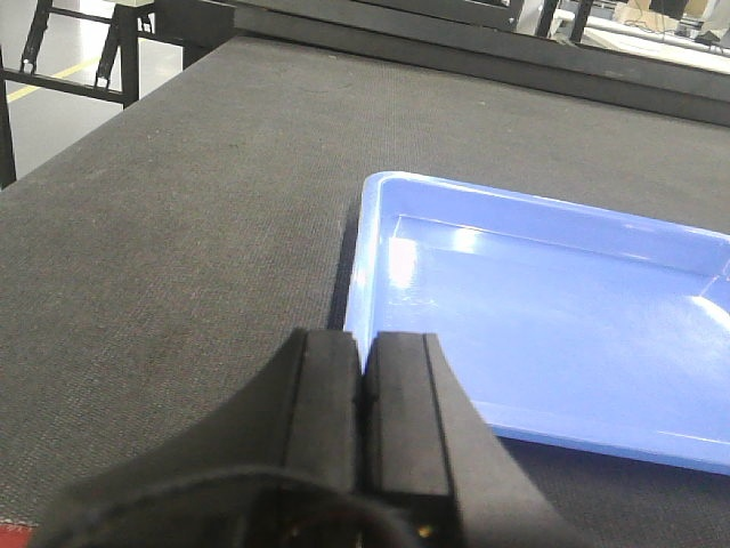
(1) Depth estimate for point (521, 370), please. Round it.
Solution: 33cm
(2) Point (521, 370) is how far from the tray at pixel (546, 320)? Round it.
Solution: 6cm
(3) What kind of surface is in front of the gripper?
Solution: It is a flat, dark grey surface with a textured, fabric-like look.
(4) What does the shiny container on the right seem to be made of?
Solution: Smooth plastic
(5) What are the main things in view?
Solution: A blue tray and dark gripper fingers
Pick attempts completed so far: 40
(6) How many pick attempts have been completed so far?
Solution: 40 pick attempts
